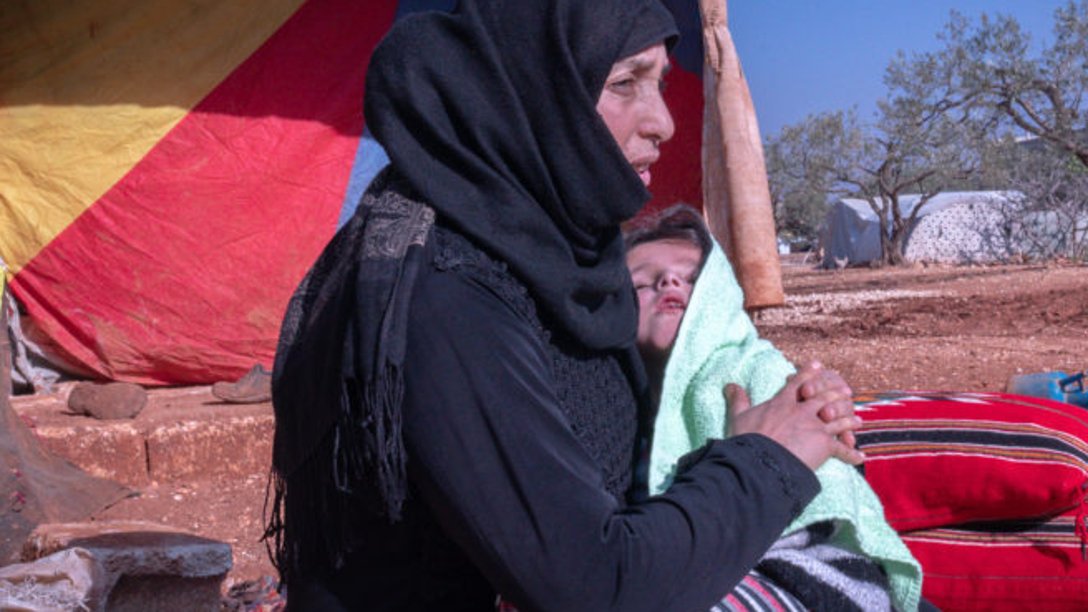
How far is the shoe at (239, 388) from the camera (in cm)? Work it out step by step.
Edge pixels: (211, 385), (271, 385)
True size parallel to the image plane ≈ 32.1 cm
Size in pixels = 271 − 211 = 60 px
Focal length ≈ 1020 px
Depth = focal length × true size / size in pixels = 1020 × 32.1 / 60 = 545.7 cm
